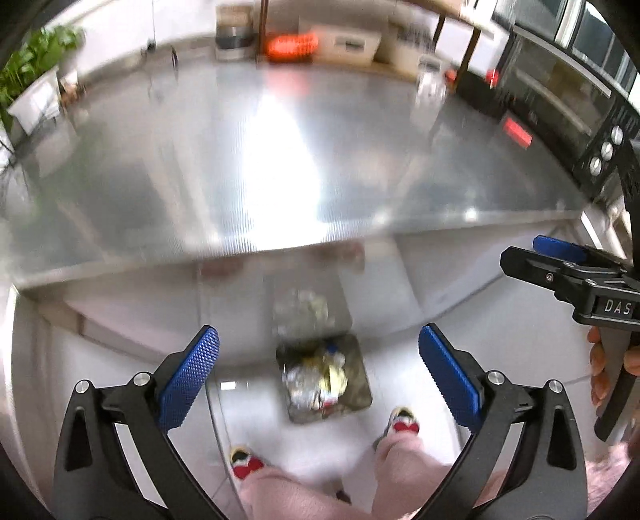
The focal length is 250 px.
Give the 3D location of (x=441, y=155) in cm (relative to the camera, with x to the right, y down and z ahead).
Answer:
(12.9, -11.1, 22.4)

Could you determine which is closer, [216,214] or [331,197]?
[216,214]

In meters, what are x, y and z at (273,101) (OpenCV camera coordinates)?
(-0.053, -0.177, 0.232)

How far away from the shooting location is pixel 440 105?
0.327 metres

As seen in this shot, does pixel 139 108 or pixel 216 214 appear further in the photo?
pixel 139 108

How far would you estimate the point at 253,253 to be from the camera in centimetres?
13.9

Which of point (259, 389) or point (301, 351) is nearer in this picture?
point (301, 351)

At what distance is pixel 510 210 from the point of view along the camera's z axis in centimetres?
20.1

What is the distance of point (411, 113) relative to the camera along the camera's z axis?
270mm

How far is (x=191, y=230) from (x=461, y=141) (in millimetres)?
320

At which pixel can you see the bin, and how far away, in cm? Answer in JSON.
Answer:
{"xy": [362, 394], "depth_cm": 50.2}

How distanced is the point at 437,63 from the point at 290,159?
451 millimetres

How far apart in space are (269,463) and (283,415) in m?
0.204

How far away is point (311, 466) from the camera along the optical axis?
0.645 metres

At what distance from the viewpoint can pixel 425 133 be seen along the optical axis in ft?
0.800

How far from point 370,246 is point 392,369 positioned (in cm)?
86.3

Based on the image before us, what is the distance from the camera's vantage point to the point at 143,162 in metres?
0.162

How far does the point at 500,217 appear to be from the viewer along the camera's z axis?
192mm
